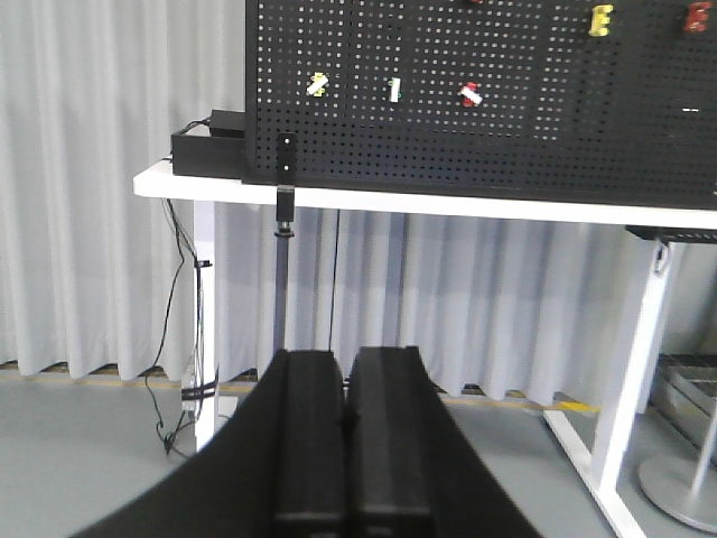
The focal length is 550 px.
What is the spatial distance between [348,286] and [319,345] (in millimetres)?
219

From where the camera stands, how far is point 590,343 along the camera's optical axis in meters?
1.859

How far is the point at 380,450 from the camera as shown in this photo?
0.084 metres

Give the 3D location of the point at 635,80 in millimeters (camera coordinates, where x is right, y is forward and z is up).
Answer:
(490, 942, 279)

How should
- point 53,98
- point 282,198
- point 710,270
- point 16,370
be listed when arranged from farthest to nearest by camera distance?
point 710,270
point 16,370
point 53,98
point 282,198

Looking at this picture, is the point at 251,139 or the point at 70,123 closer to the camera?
the point at 251,139

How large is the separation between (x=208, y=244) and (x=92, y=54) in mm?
758

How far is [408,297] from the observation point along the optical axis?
175.4 centimetres

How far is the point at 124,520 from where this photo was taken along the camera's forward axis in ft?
0.214

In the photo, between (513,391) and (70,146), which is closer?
(70,146)

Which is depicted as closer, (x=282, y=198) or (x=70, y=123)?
(x=282, y=198)

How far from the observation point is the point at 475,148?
0.964 metres

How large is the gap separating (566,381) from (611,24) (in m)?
1.345

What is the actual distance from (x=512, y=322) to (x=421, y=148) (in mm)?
1041

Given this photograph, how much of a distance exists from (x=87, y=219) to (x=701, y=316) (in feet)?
6.989

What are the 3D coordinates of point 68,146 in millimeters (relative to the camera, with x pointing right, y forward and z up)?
(-811, 1632, 289)

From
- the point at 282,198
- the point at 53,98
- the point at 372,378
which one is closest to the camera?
the point at 372,378

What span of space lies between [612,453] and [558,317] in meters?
0.459

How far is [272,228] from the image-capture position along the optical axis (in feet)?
5.464

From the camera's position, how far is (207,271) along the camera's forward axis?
49.05 inches

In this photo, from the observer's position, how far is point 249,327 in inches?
71.87

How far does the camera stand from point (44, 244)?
5.710ft

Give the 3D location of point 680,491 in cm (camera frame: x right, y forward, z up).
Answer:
(90.7, 150.4, -66.8)
